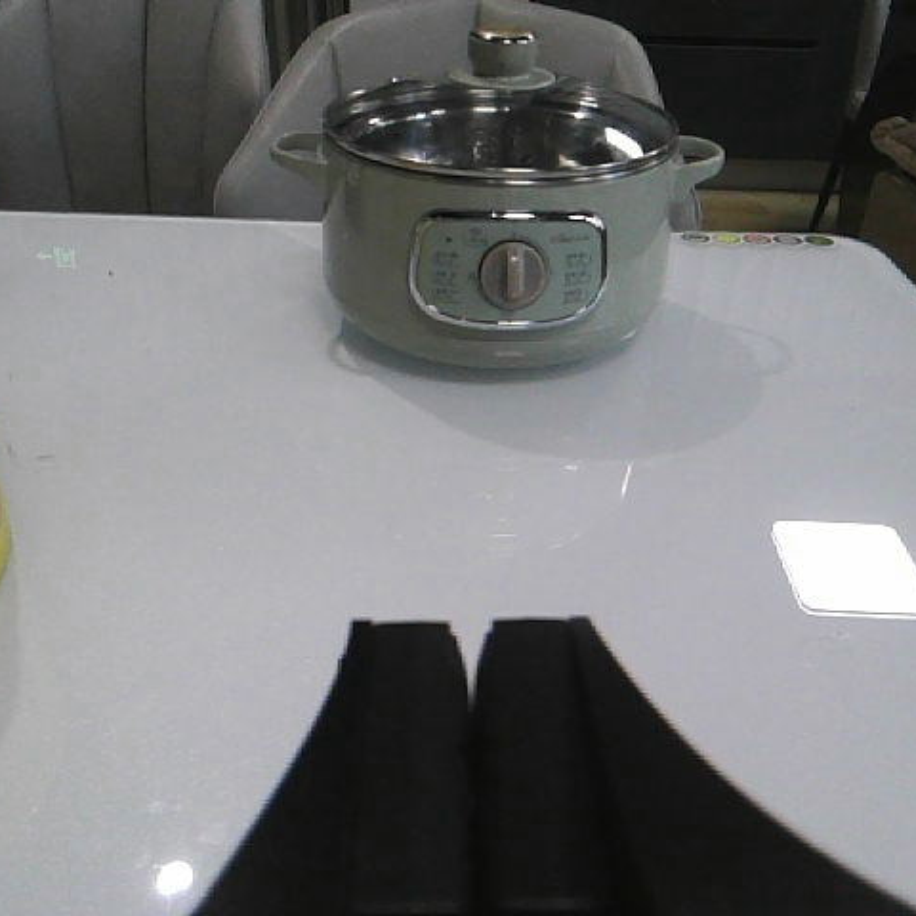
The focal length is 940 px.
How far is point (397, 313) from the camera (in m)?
0.593
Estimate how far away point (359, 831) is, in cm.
8.3
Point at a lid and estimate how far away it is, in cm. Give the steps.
Position in the image: (571, 128)
Endpoints: (329, 135), (676, 127)
Size in the image = √((676 - 329)² + (135 - 127)²) = 347 px
True size ≈ 22.8 cm
Depth = focal length · true size / size in the image = 940 · 22.8 / 347 = 61.8 cm
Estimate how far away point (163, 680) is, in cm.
39.7
